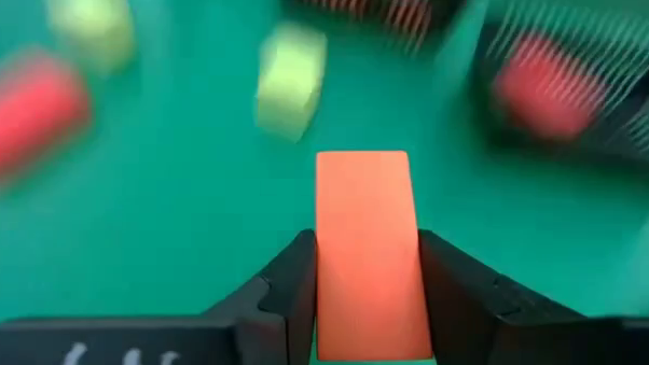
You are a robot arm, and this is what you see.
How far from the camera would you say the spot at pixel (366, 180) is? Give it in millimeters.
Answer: 101
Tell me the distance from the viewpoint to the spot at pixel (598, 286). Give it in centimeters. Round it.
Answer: 17
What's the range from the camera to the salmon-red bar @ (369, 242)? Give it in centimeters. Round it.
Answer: 9
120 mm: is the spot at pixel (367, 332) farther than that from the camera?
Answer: no
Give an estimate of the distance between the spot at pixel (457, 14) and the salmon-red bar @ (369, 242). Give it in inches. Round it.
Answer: 9
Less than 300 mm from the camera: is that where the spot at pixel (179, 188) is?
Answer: yes
